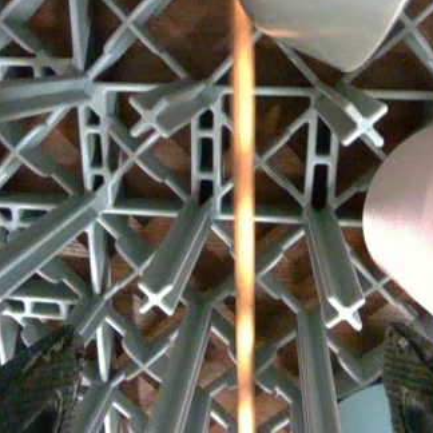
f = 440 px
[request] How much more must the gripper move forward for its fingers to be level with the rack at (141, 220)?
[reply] 110 millimetres
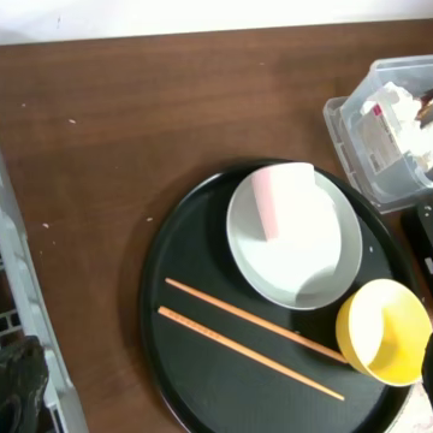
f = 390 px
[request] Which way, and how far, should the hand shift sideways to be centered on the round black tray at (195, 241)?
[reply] 50 millimetres to the left
